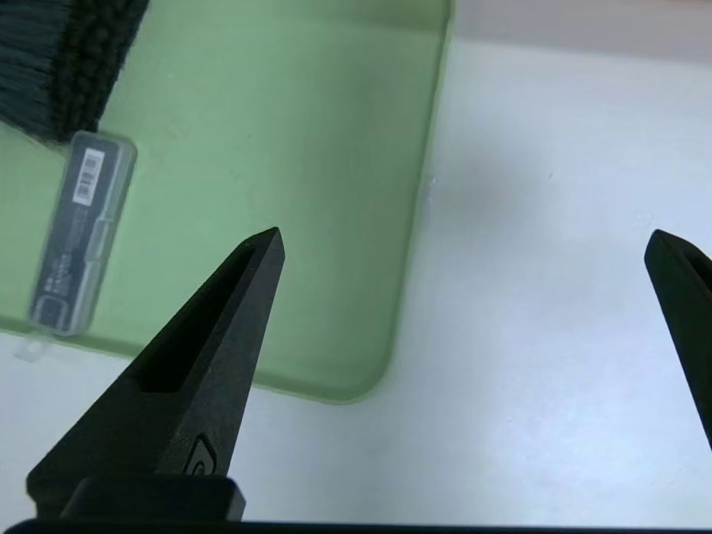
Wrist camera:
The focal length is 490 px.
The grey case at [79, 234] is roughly 1.5 inches across.
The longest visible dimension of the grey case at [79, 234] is 5.1 inches.
